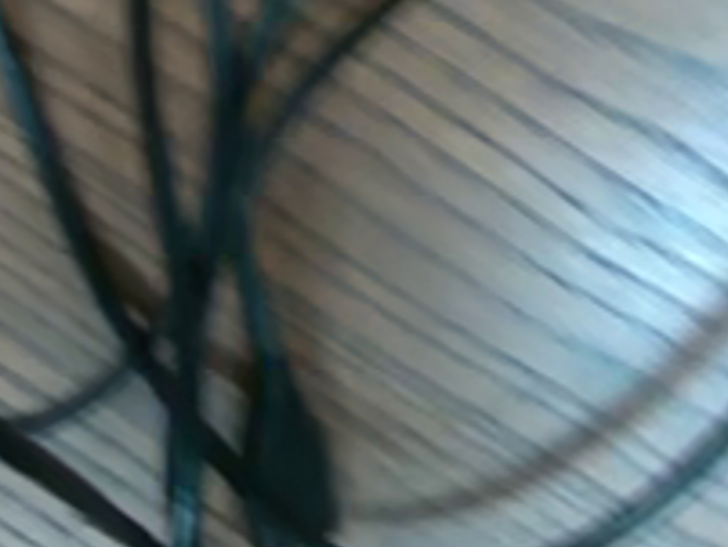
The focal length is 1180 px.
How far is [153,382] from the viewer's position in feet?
0.726

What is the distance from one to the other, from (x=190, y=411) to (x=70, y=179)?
49 mm

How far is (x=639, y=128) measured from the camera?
0.698 feet

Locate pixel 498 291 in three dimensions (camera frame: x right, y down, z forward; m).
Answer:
(0.023, 0.003, 0.218)

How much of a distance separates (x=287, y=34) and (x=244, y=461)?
3.13 inches

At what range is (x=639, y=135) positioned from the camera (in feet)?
0.698

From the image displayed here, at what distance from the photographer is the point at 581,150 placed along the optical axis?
0.214 m

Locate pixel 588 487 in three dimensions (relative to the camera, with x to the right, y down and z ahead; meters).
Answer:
(0.040, 0.039, 0.223)

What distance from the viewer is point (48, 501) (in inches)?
8.97

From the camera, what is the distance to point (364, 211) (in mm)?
217

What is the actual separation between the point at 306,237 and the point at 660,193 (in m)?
0.061

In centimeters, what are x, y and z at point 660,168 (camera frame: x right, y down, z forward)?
(4.9, -1.8, 21.4)

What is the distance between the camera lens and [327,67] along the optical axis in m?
0.212

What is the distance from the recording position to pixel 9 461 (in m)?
0.227

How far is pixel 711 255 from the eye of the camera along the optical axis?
216 mm
